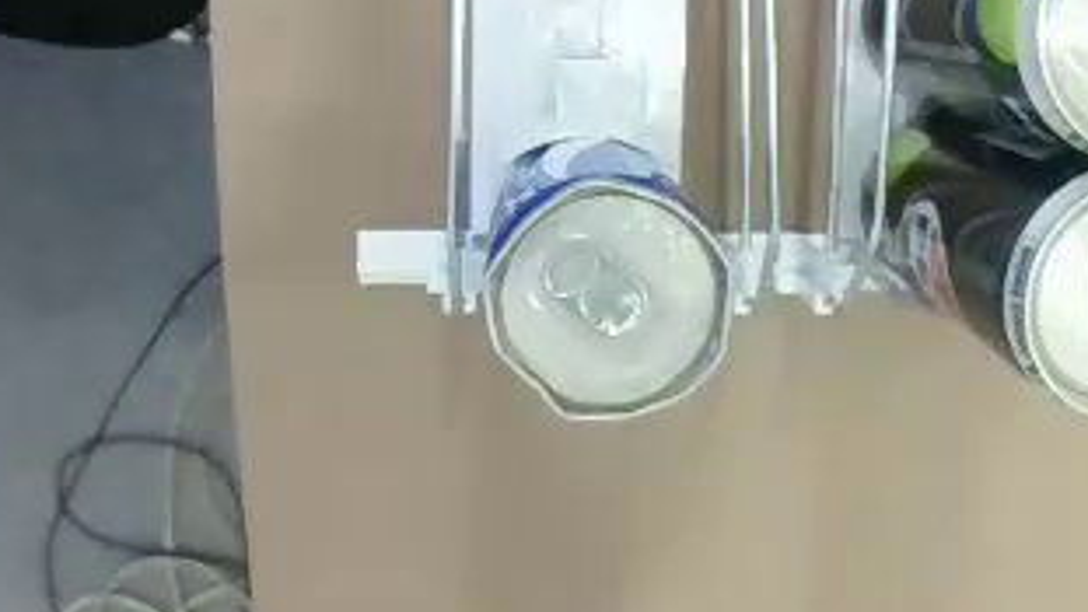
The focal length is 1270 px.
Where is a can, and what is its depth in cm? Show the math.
Pixel: (606, 274)
Edges: (488, 278), (729, 278)
Size in pixels = 729 - 488 = 241 px
Actual size ≈ 5.0 cm
Depth = focal length * actual size / size in pixels = 1270 * 5.0 / 241 = 26.3 cm
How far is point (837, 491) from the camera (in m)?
0.425
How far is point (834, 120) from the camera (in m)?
0.383
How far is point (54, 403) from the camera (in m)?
1.345
